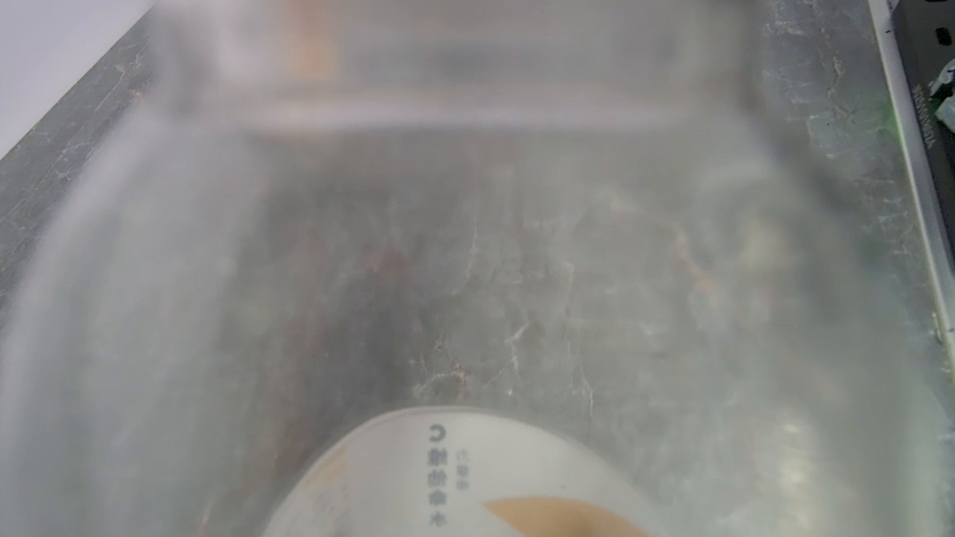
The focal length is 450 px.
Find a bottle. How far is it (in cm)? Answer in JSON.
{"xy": [457, 402], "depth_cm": 21.4}
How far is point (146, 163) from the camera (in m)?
0.376
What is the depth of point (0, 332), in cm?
30.9
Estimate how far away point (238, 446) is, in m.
0.227
